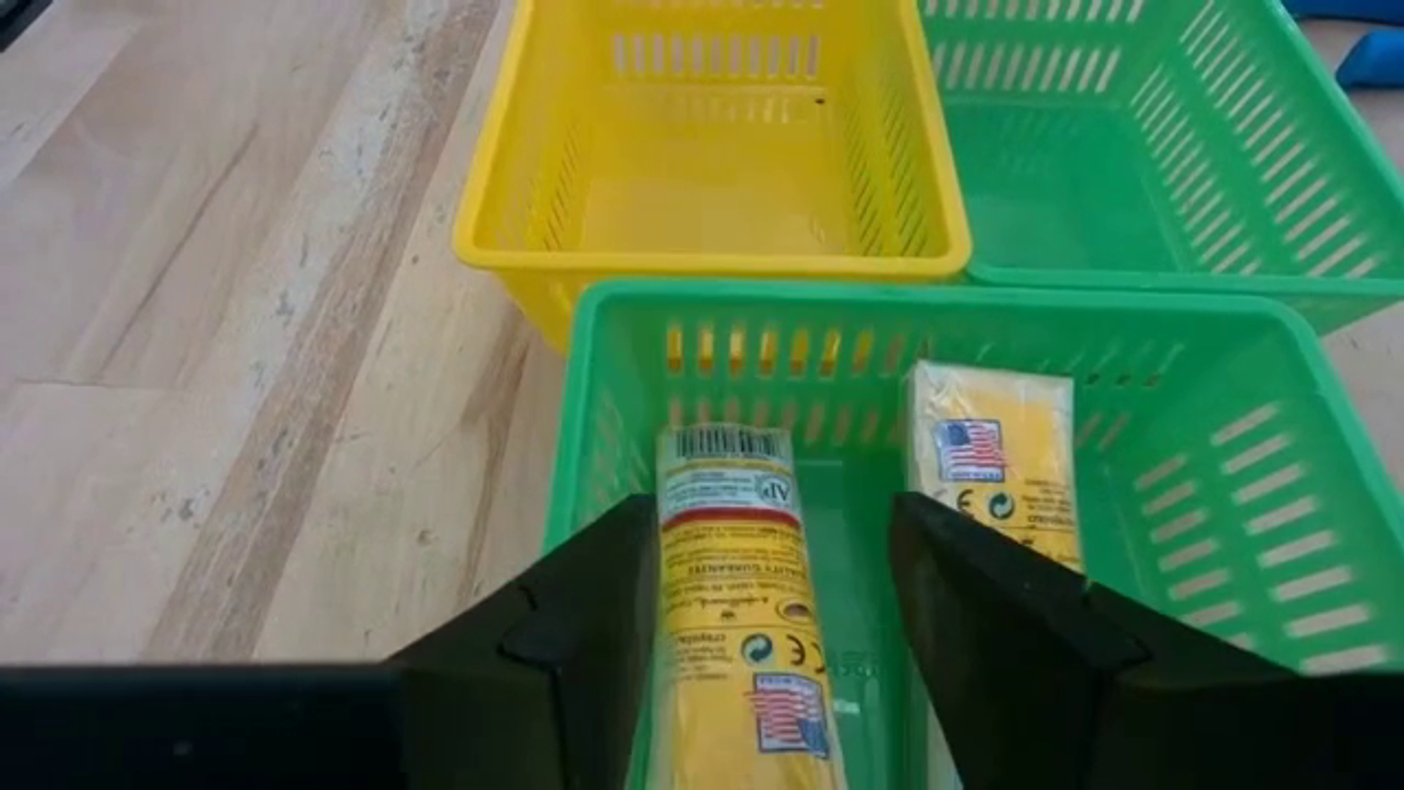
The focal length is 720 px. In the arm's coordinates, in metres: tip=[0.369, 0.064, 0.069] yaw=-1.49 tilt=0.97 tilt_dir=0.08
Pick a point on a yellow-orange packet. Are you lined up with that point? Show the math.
Yellow-orange packet: pixel (742, 698)
Where the gripper would land if lowered straight down: (753, 599)
Offset right in the image ≈ -0.003 m
Offset up in the image ≈ -0.019 m
Image right, in the arm's axes = (cos(yaw), sin(yaw)) = (cos(-1.49), sin(-1.49)) = (0.081, -0.997)
Image up, in the arm's axes = (-sin(yaw), cos(yaw)) = (0.997, 0.081)
Move = offset right * image right + offset up * image up = -0.003 * (0.081, -0.997) + (-0.019) * (0.997, 0.081) = (-0.019, 0.001) m
Goal = tip + move = (0.369, 0.064) + (-0.019, 0.001) = (0.350, 0.065) m
Length of the move = sqrt((-0.019)^2 + 0.001^2) = 0.019 m
Lined up (within 0.02 m)? 0.019 < 0.02, so yes
